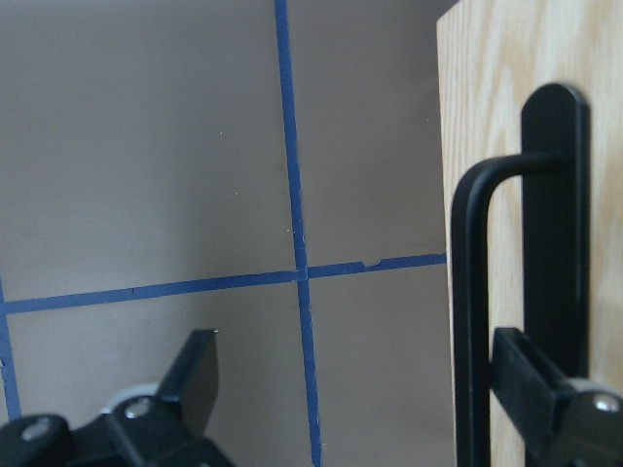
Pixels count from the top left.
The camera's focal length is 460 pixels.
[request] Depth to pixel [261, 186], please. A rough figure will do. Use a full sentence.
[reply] The distance from the camera to pixel [261, 186] is 38 centimetres.
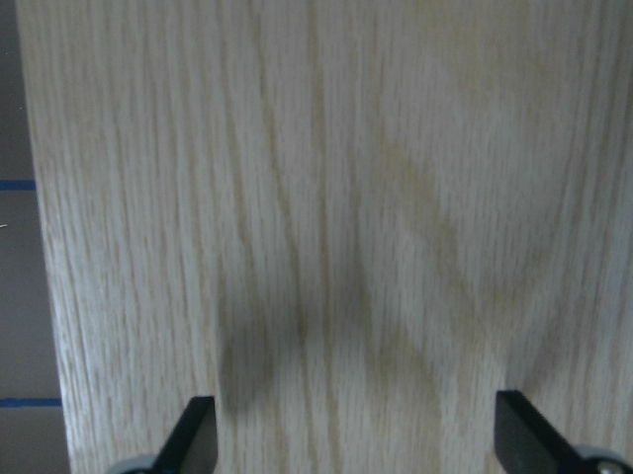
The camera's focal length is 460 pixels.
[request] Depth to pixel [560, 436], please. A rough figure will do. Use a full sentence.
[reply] The distance from the camera to pixel [560, 436] is 12 centimetres.
